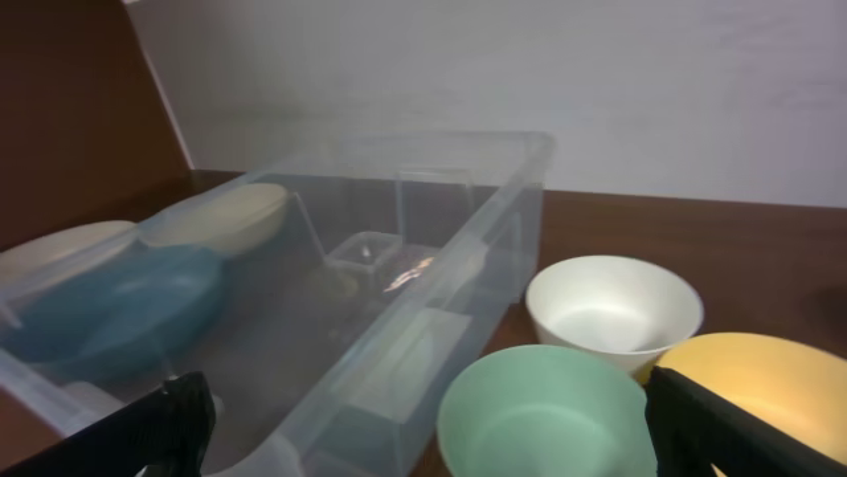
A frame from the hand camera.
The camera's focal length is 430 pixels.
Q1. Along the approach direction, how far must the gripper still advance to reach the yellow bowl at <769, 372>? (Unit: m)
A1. 0.136 m

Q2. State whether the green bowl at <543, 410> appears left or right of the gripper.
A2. right

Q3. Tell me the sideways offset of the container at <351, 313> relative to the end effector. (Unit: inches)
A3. 2.7 in left

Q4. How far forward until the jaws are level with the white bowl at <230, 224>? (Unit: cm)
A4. 31.6 cm

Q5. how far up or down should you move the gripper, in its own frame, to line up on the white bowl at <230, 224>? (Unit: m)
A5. 0.093 m down

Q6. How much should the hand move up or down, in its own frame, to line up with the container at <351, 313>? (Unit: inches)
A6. 6.8 in down

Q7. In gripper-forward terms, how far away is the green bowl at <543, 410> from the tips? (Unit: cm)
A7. 14.4 cm

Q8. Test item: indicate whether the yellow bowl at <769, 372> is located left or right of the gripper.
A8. right

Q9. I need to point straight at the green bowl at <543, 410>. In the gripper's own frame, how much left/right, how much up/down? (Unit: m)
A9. 0.083 m right, 0.156 m down

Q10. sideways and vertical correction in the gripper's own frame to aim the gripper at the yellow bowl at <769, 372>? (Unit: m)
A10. 0.218 m right, 0.116 m down

